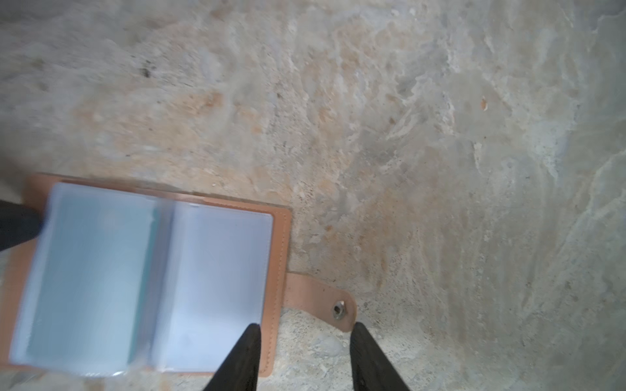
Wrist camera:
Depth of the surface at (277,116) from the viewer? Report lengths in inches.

6 inches

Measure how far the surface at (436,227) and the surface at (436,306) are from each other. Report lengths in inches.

2 inches

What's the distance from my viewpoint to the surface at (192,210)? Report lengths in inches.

6 inches

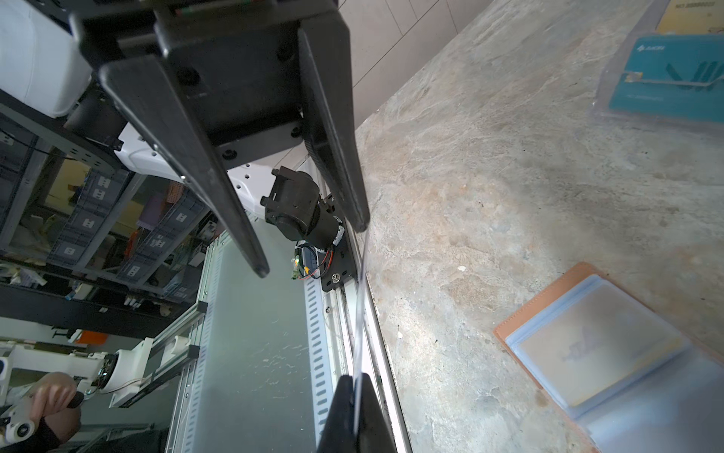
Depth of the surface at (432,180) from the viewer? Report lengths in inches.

16 inches

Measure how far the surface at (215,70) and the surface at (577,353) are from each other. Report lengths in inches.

12 inches

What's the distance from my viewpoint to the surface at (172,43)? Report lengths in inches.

3 inches

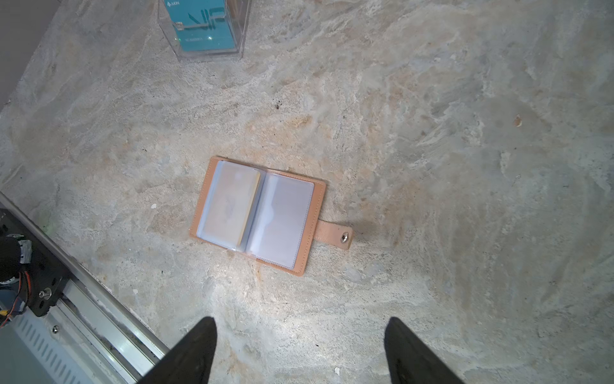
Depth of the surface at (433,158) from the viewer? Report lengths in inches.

9 inches

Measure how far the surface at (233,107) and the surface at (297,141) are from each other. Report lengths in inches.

4 inches

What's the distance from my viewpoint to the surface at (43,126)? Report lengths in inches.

15 inches

